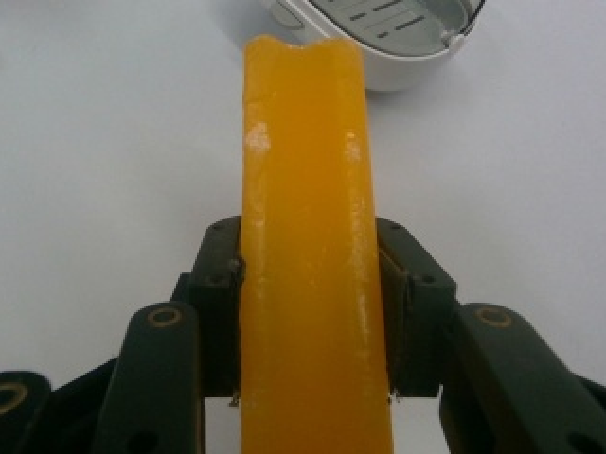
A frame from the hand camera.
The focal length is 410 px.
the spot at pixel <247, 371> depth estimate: 0.077 m
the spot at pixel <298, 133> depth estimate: 0.093 m
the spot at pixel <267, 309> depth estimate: 0.081 m
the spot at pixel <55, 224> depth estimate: 0.212 m
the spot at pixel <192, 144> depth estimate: 0.228 m
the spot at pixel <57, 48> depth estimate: 0.244 m
